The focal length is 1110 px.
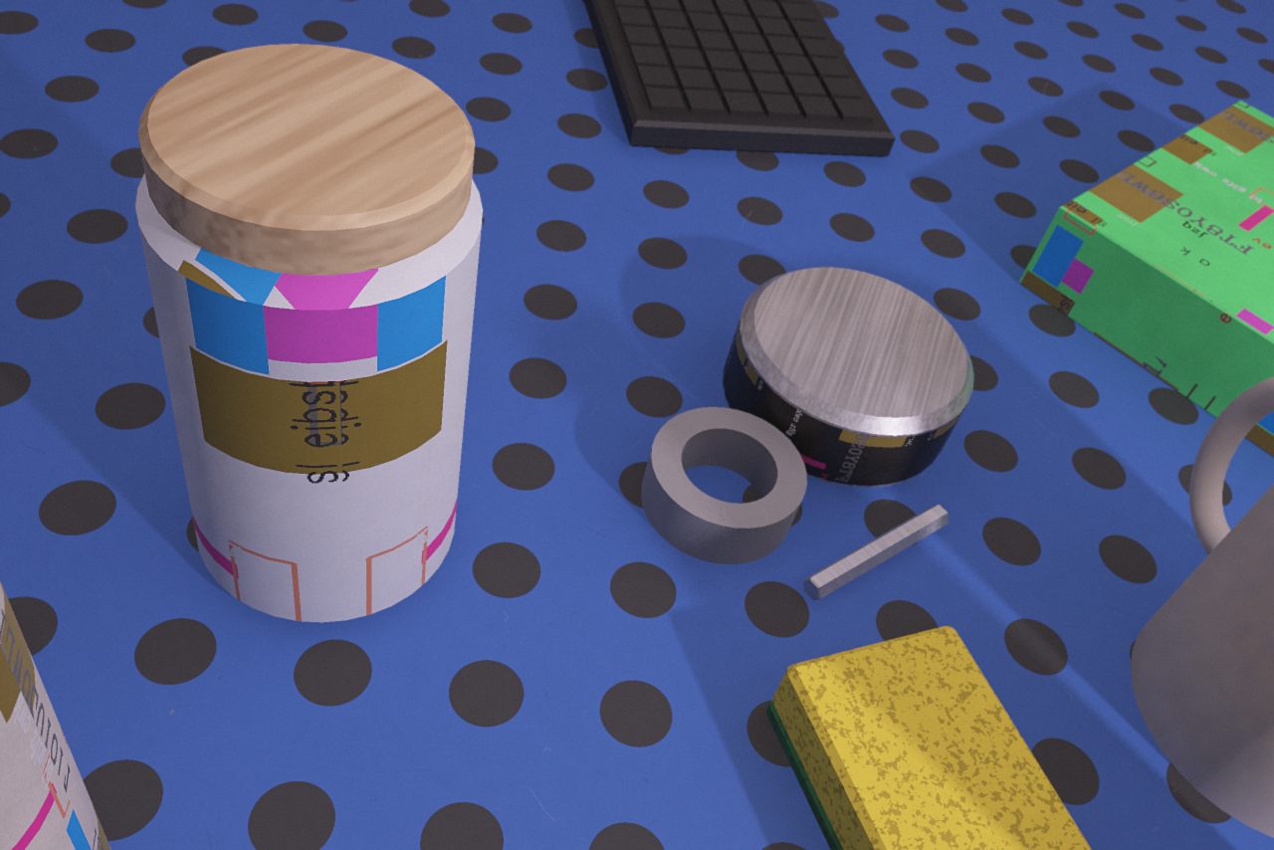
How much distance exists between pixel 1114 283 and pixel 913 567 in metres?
0.173

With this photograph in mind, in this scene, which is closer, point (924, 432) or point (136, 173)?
point (924, 432)

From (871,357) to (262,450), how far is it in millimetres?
211

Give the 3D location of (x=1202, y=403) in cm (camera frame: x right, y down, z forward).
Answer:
(22.9, -0.9, 45.0)

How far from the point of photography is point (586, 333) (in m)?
0.419

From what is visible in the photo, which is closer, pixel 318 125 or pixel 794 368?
pixel 318 125

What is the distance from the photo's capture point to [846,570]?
353mm

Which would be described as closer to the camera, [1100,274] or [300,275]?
[300,275]

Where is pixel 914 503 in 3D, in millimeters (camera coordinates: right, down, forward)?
(97, 27, 388)

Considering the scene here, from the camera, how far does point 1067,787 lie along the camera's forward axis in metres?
0.321

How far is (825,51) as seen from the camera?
573 millimetres

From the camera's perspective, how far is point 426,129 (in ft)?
0.796

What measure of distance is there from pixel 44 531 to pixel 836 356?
9.94 inches

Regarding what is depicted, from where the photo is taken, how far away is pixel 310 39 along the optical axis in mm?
527

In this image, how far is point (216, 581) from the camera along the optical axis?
0.319 meters

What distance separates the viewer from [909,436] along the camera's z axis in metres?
0.367

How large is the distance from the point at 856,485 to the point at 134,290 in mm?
262

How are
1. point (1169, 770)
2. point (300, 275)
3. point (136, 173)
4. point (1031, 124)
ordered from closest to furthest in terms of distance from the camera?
point (300, 275), point (1169, 770), point (136, 173), point (1031, 124)

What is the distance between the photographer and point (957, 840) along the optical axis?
0.907 feet

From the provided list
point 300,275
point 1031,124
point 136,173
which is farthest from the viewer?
point 1031,124

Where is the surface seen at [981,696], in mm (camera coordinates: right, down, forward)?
(95, 75, 307)

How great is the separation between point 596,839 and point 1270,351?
12.41 inches

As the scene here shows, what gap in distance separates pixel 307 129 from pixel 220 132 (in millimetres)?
17
